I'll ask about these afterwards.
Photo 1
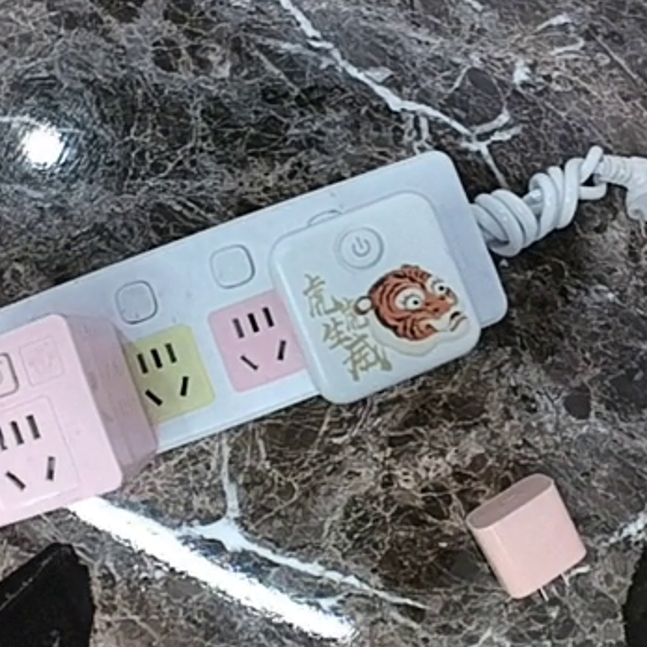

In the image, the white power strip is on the left.
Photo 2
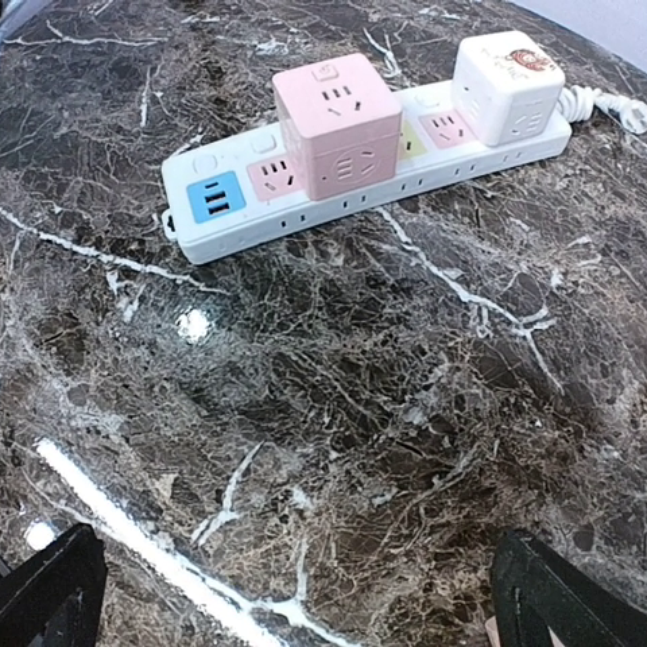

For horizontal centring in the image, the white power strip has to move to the right.
